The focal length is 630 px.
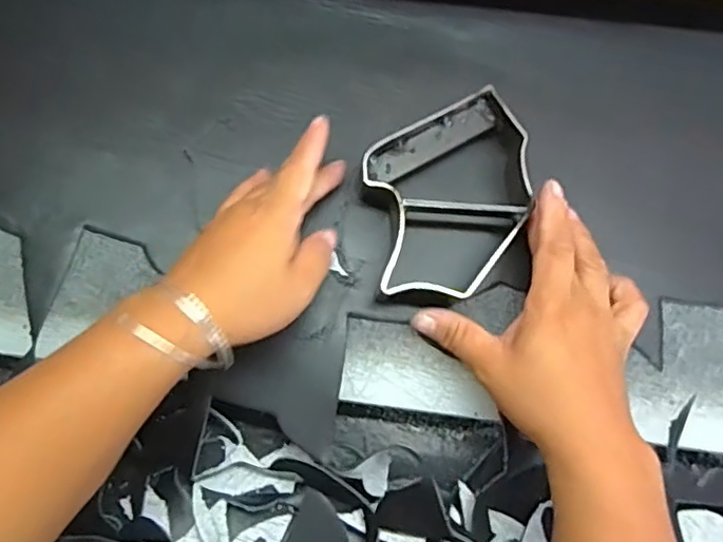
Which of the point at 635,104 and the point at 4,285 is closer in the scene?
the point at 4,285

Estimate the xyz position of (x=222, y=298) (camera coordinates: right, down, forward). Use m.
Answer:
(-0.076, 0.015, 0.332)

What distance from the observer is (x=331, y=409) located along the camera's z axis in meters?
0.404

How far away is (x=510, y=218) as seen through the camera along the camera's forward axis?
41.7 centimetres

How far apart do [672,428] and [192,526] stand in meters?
0.310

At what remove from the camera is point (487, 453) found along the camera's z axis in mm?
437

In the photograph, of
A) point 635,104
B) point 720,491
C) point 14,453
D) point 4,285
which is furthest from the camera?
point 635,104

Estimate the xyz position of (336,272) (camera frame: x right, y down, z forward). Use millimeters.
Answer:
(-19, 1, 421)

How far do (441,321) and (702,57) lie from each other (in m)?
0.284

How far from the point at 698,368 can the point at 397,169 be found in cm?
23.3

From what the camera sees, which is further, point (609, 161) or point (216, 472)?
point (609, 161)

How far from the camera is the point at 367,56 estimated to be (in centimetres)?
45.7

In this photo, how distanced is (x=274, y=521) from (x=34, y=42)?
1.274 feet

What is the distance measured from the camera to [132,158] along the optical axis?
1.405 feet

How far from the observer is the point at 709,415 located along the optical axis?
430 mm

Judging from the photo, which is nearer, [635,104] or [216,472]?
[216,472]

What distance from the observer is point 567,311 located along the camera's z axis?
37.9 cm

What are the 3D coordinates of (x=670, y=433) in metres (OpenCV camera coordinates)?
(0.191, 0.102, 0.423)

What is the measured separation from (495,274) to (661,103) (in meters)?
0.178

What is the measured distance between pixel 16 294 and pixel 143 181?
0.113 metres

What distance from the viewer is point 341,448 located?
431mm

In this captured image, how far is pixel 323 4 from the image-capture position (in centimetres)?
47.3

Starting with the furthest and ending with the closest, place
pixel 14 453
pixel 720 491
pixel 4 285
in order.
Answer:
1. pixel 720 491
2. pixel 4 285
3. pixel 14 453
